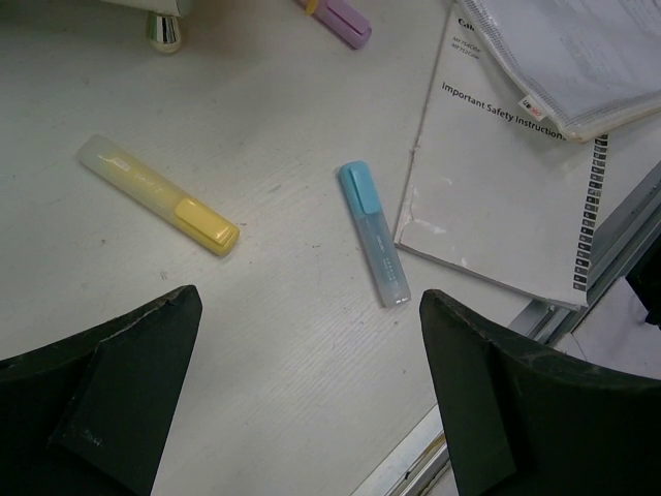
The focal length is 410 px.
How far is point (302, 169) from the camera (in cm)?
32.0
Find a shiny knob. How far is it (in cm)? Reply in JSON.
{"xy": [163, 33], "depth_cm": 29.1}
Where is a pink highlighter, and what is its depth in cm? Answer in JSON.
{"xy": [356, 26], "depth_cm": 34.3}
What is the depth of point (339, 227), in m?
0.319
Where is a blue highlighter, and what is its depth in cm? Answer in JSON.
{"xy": [356, 181], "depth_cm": 31.5}
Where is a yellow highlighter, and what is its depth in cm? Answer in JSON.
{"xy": [99, 154], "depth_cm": 27.1}
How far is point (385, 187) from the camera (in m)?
0.338
